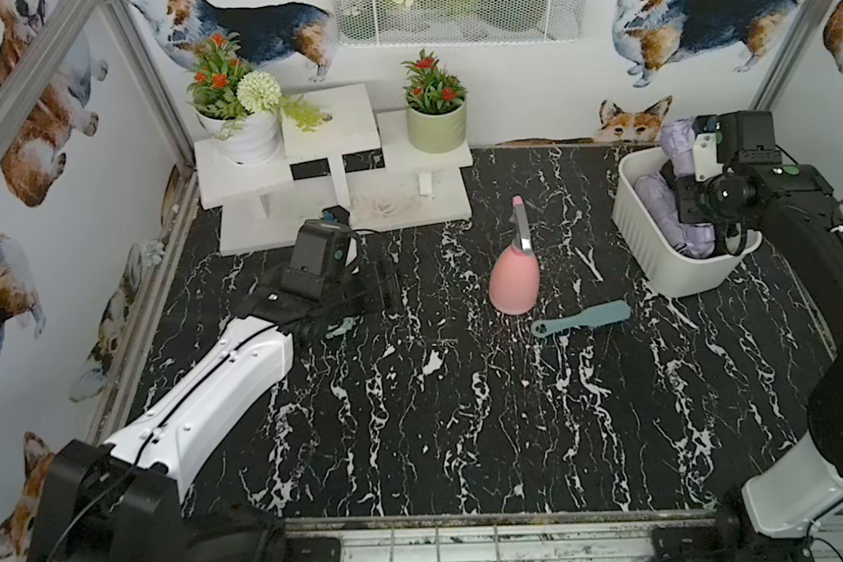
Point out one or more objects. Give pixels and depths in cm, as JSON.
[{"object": "green pot red flowers", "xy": [436, 101], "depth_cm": 92.6}, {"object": "white pot red flowers", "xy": [242, 110], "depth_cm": 89.8}]
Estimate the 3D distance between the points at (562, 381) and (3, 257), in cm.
79.0
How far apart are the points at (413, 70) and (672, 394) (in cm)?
64.4
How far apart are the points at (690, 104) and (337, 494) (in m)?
0.99
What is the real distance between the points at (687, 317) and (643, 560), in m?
0.38
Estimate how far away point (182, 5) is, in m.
1.01
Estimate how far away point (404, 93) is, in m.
0.96
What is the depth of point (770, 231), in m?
0.61
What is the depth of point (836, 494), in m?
0.55
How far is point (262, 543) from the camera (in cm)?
64.6
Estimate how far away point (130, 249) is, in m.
1.06
